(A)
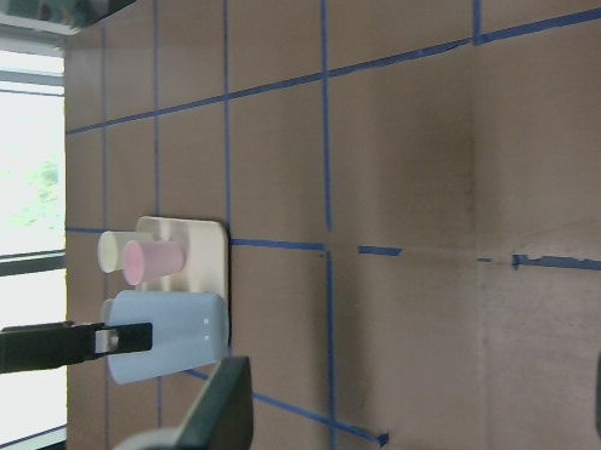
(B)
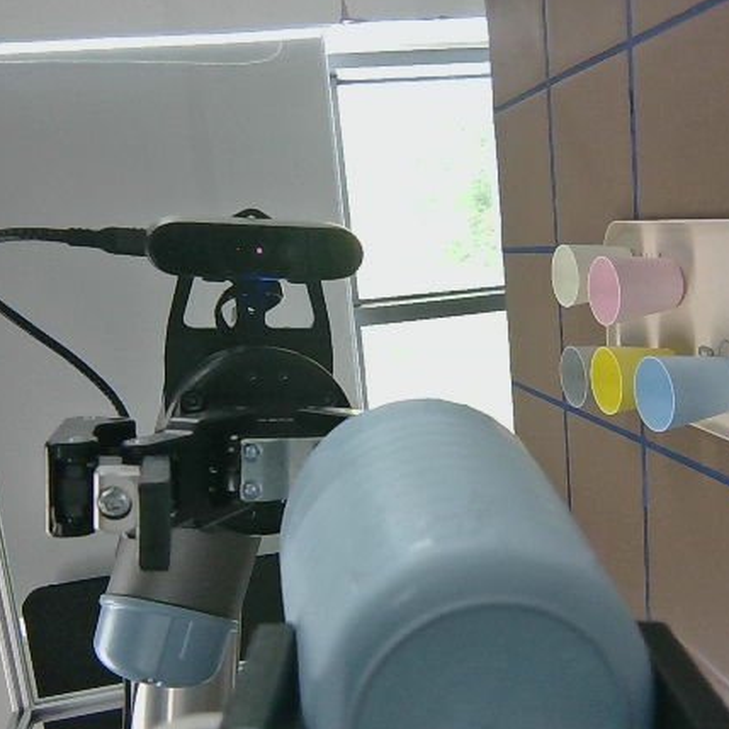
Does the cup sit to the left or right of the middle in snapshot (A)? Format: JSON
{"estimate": "left"}

